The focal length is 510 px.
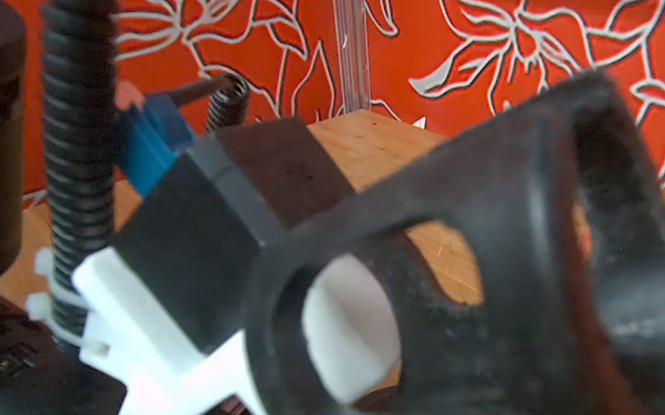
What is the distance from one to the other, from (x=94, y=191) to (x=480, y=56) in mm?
663

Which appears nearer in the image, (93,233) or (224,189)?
(224,189)

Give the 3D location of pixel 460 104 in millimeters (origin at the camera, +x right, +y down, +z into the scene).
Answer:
(190, -140, 738)

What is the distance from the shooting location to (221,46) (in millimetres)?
772

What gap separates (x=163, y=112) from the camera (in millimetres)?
104

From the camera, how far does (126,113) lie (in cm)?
10.2

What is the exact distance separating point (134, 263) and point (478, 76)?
672 millimetres

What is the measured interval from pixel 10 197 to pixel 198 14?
0.645 meters

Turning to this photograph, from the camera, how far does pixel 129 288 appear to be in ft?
0.315

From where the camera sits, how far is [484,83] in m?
0.693

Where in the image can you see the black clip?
(491, 312)

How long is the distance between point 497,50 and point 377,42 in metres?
0.239

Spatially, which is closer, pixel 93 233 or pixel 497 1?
pixel 93 233

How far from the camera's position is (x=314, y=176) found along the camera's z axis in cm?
9.7

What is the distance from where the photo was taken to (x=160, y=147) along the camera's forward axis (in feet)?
0.328

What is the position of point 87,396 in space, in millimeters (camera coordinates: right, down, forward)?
(-62, 47, 146)

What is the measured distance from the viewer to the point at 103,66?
95 mm

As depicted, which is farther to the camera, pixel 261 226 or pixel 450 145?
pixel 261 226
